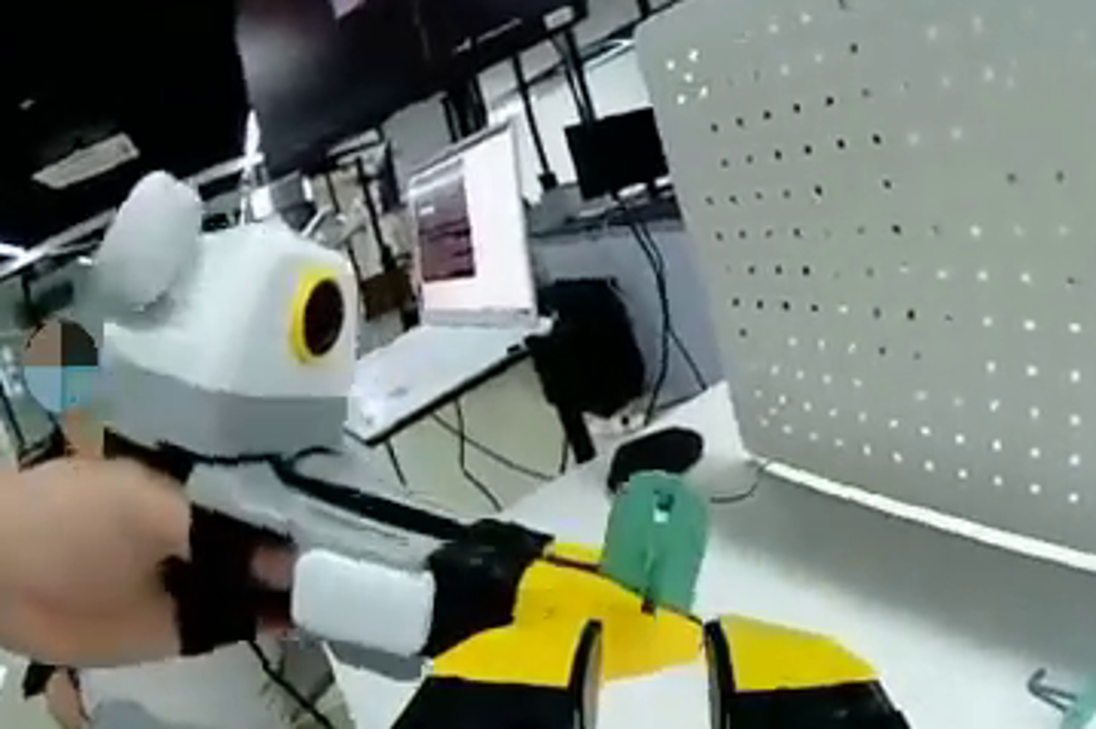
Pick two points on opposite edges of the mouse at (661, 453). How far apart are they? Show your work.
Real size ≈ 9.1 cm
Edges: (609, 469), (703, 442)
Apparent size = √((703 - 609)² + (469 - 442)²) = 98 px
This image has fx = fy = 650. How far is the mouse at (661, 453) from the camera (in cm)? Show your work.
Distance = focal length × real size / apparent size = 650 × 9.1 / 98 = 60.4 cm
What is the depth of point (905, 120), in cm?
31.0
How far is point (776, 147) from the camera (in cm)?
39.3
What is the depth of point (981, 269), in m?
0.306
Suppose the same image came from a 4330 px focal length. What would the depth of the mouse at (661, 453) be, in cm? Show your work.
Distance = focal length × real size / apparent size = 4330 × 9.1 / 98 = 402.1 cm
